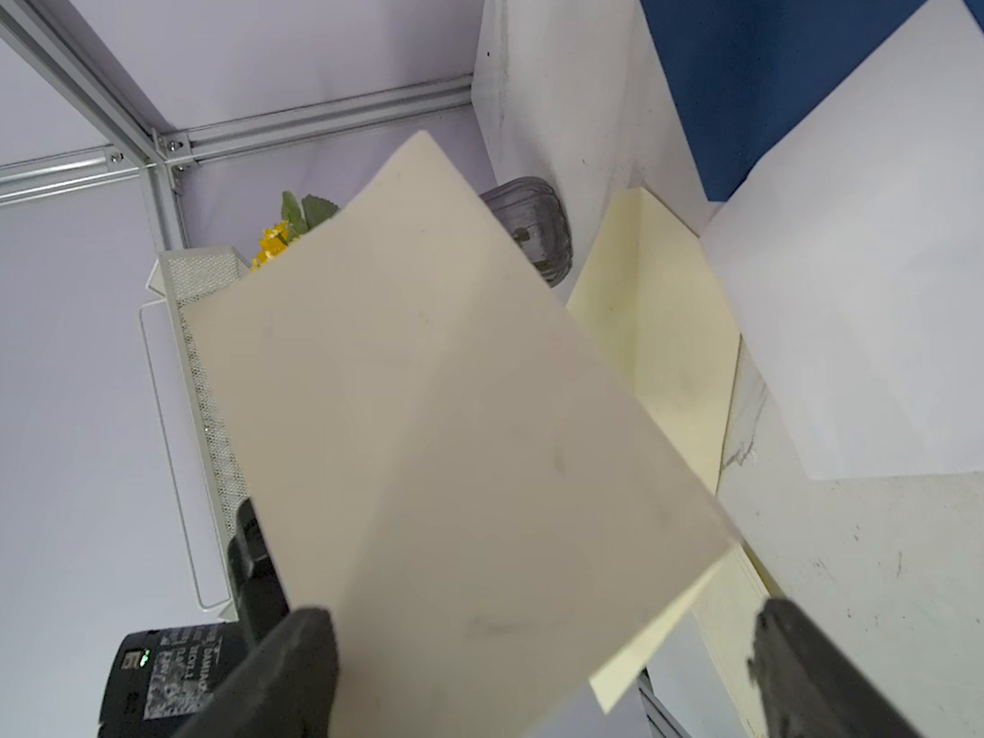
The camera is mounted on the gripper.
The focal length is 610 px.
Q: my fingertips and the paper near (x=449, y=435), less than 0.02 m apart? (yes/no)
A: No
